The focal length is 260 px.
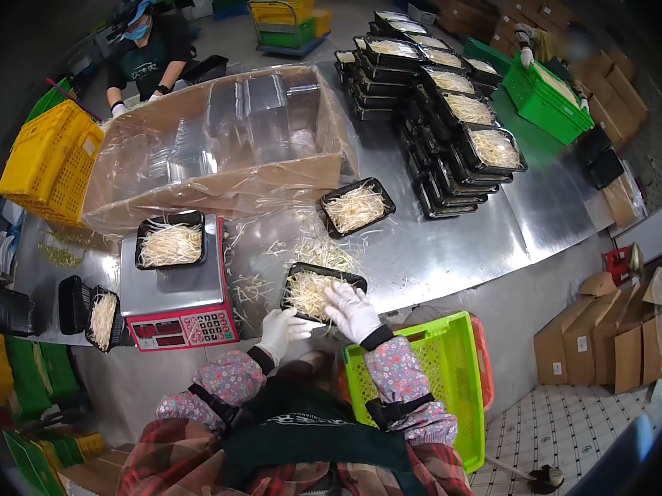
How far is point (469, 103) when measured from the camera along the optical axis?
0.51 metres

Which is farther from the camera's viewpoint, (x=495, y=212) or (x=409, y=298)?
(x=495, y=212)

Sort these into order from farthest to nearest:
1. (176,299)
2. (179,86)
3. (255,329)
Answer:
(179,86) → (255,329) → (176,299)

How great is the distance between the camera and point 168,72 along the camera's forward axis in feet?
2.38

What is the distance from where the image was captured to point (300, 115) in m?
0.79

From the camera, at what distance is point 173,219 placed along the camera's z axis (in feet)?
1.61

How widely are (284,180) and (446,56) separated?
27.14 inches

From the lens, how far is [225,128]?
0.73m

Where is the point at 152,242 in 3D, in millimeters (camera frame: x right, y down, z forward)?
(-394, -12, 464)

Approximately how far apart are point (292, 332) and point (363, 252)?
0.28 meters

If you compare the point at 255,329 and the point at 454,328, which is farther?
the point at 454,328

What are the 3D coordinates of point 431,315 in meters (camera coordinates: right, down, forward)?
(0.400, 0.268, 0.933)

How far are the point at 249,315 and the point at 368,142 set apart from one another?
26.39 inches

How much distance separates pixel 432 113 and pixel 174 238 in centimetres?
70.4

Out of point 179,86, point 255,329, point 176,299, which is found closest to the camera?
point 176,299

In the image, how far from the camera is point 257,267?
63.6 cm

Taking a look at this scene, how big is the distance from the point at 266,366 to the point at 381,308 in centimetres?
31.8

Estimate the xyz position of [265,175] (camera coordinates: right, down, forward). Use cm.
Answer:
(-14.2, -15.7, 52.6)

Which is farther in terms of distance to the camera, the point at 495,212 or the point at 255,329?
the point at 495,212

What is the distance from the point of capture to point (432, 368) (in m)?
0.79

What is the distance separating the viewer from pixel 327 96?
591 millimetres

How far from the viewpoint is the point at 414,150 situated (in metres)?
0.73

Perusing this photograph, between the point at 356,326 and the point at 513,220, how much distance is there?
75.7cm
